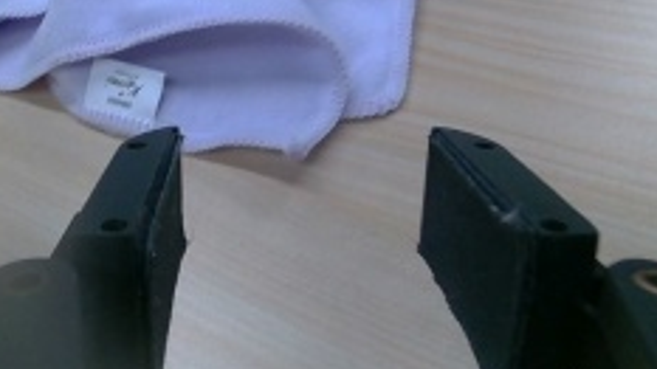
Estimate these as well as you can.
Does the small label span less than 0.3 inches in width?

no

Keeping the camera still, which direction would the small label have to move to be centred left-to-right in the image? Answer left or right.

right

